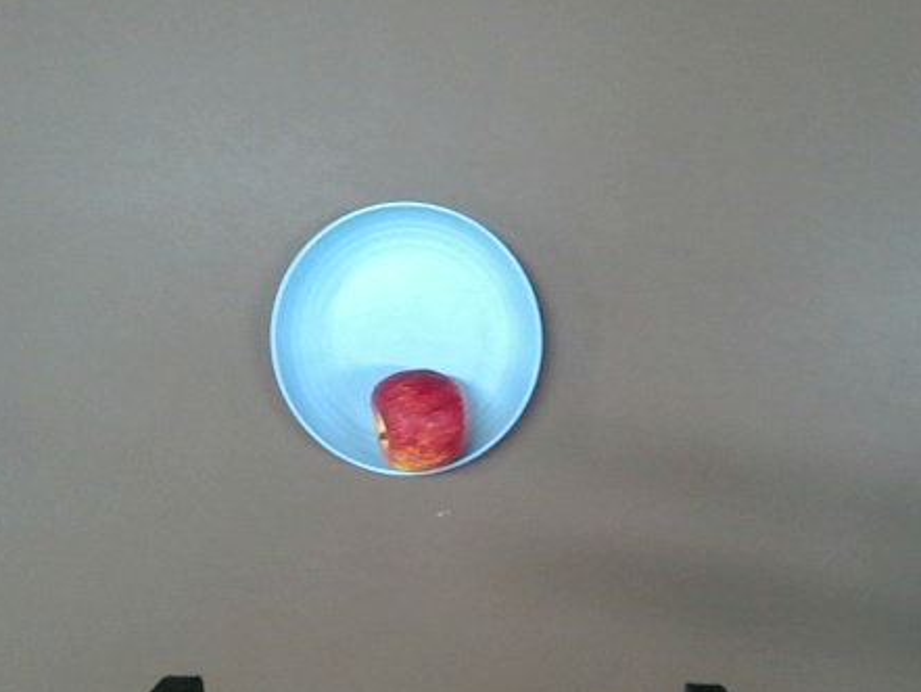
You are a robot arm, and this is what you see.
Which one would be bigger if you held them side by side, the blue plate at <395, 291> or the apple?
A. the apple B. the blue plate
B
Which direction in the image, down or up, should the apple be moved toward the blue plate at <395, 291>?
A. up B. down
A
